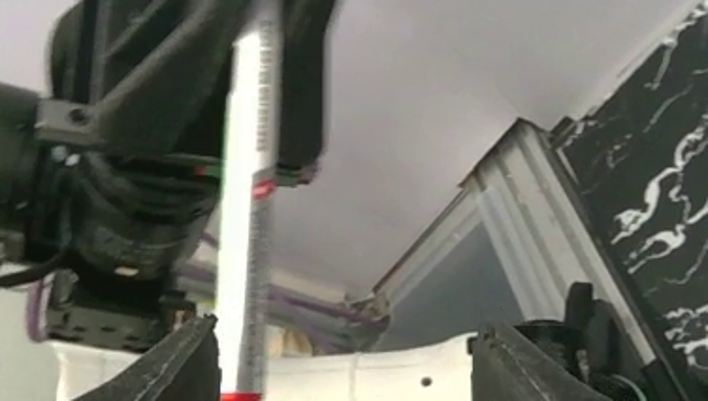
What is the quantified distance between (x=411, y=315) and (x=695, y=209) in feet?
1.11

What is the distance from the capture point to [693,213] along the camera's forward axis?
0.61m

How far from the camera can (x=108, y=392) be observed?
0.10m

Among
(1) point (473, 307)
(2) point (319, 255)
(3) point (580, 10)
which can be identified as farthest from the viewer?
(2) point (319, 255)

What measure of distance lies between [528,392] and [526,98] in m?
0.71

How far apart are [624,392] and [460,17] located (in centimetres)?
34.0

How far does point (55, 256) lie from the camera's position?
322mm

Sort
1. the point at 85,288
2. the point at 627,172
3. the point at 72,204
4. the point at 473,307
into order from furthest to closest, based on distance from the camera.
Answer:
the point at 473,307, the point at 627,172, the point at 85,288, the point at 72,204

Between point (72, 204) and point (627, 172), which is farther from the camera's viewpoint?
point (627, 172)

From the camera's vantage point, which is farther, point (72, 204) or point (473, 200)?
point (473, 200)

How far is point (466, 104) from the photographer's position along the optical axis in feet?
2.55

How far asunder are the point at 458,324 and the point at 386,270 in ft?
0.47

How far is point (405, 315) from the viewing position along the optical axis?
2.857 feet

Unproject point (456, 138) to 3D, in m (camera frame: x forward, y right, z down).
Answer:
(0.805, 0.100, -0.060)

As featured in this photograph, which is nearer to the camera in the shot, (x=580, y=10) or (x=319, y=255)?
(x=580, y=10)

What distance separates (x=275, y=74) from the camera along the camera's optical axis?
0.18m

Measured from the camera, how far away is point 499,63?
2.467ft

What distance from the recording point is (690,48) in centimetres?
66.8

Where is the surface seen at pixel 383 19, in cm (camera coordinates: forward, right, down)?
(70.1, 2.5, -15.3)

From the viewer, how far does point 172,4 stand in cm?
20.7

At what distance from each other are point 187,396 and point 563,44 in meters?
0.69

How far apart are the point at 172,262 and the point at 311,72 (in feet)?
0.50

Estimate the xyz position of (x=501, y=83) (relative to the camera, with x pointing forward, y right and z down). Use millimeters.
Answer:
(768, 138, -109)
